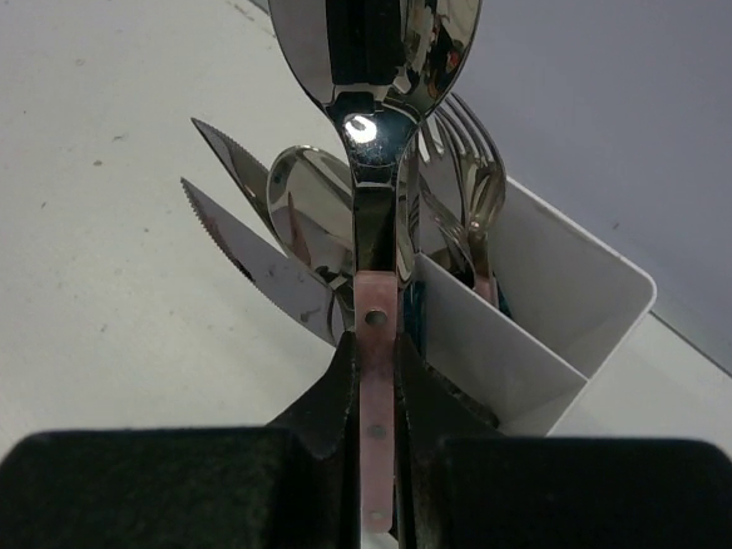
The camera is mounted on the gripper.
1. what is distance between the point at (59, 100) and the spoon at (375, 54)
385 millimeters.
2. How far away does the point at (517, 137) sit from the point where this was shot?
400 millimeters.
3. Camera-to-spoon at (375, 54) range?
104 millimeters.
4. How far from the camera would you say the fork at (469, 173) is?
201 millimeters.
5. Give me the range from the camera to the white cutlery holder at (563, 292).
241 millimeters.
